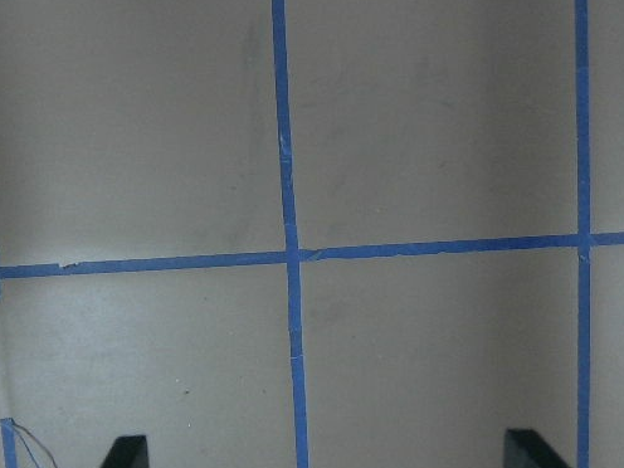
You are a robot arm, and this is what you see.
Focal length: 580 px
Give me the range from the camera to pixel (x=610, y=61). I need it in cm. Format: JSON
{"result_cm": 47.3}
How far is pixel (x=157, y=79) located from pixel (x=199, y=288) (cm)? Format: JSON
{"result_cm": 17.0}
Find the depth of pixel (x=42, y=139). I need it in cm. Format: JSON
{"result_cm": 45.2}
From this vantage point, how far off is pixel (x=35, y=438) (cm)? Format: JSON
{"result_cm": 48.0}
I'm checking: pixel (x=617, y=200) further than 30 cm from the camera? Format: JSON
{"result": true}
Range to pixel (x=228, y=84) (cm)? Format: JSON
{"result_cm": 45.7}
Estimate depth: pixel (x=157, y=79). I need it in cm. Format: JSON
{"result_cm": 45.3}
